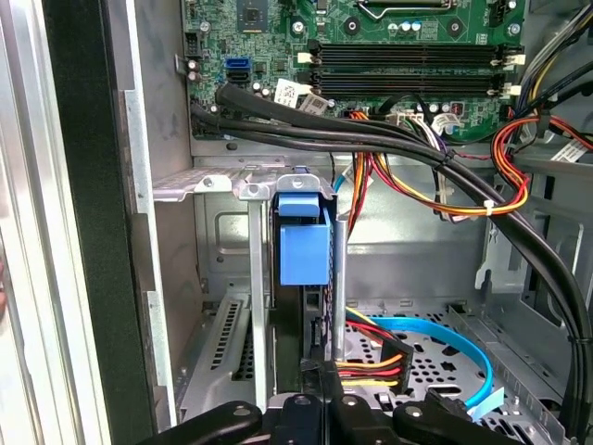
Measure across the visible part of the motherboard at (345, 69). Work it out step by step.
Actual size ≈ 23.7 cm
Edges: (187, 69), (515, 69)
Size in the image = 515 − 187 = 328 px
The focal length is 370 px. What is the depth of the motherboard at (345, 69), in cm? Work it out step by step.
Depth = focal length × actual size ÷ size in the image = 370 × 23.7 ÷ 328 = 26.7 cm
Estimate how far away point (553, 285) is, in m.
0.203
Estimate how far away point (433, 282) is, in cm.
33.4
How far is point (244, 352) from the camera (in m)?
0.259
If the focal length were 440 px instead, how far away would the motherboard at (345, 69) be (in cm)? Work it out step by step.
Depth = focal length × actual size ÷ size in the image = 440 × 23.7 ÷ 328 = 31.8 cm
